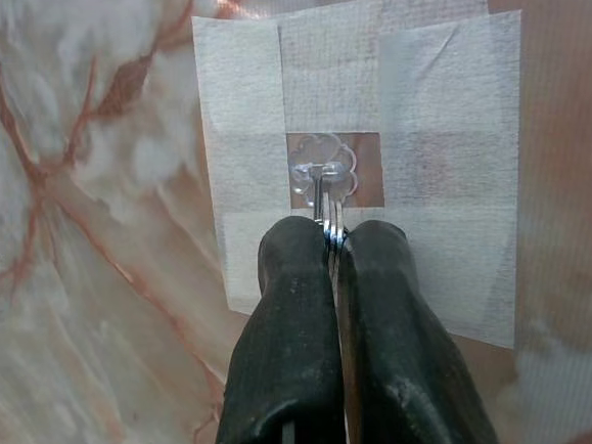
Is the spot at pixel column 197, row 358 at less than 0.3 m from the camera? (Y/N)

Y

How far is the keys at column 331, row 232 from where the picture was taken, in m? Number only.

0.121

